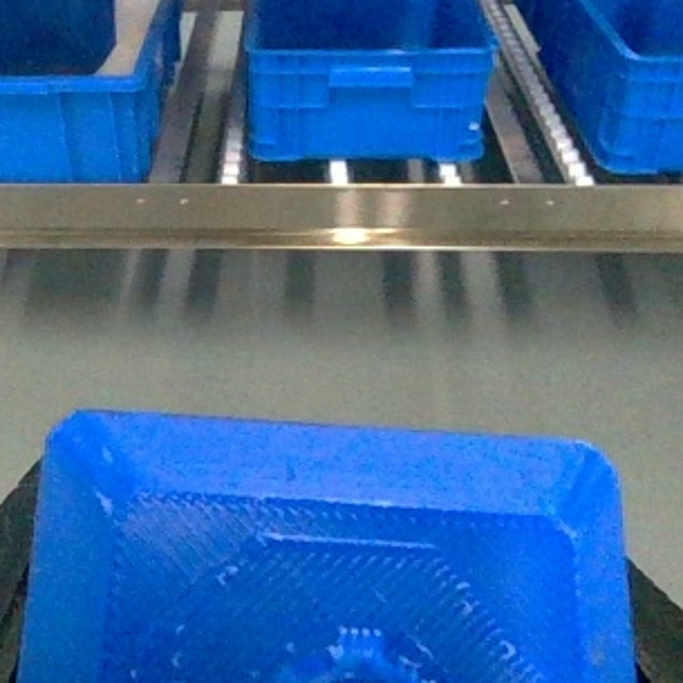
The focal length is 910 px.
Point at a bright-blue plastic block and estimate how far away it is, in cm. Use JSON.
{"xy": [267, 596], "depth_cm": 6.3}
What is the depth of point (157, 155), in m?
1.26
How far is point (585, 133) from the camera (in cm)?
125.8
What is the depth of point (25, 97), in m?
1.14
